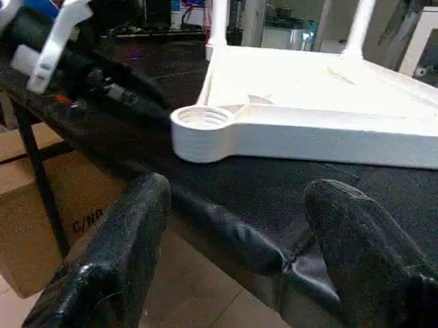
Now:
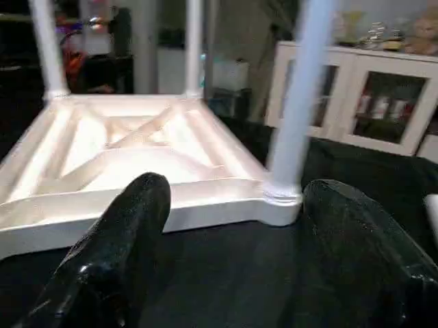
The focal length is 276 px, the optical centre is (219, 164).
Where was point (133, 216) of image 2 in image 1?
on the gripper
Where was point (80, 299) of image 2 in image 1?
on the gripper
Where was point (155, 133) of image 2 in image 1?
[330, 78]
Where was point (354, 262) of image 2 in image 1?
on the gripper
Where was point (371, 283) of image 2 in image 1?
on the gripper
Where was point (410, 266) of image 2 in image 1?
on the gripper
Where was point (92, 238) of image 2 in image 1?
on the gripper
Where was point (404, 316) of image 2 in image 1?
on the gripper
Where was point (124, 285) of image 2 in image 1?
on the gripper
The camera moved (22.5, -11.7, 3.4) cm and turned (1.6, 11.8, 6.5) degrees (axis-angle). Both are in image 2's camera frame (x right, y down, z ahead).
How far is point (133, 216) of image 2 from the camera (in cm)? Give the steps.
Match in image 1: it moves with the camera, so can't triangulate
Depth: about 7.5 cm
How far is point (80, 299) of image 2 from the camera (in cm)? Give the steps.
Match in image 1: it moves with the camera, so can't triangulate
Depth: about 5.4 cm
